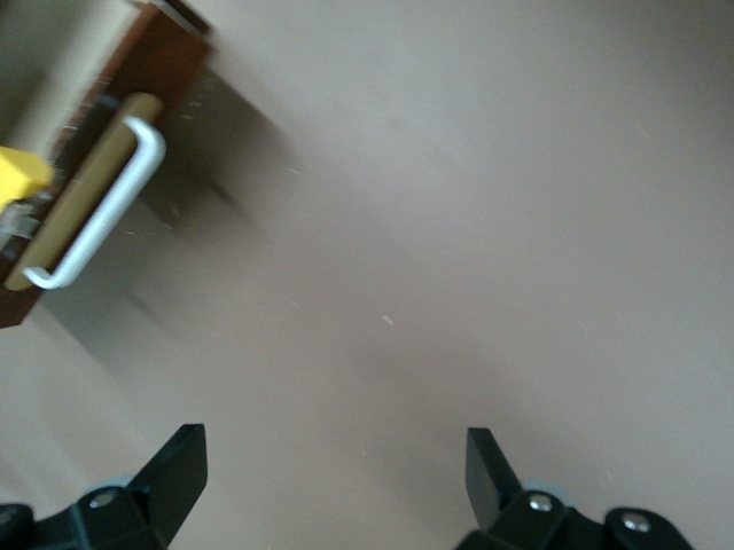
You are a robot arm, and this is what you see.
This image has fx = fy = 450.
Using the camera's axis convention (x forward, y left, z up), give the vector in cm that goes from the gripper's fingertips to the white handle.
(18.8, 16.5, 15.8)
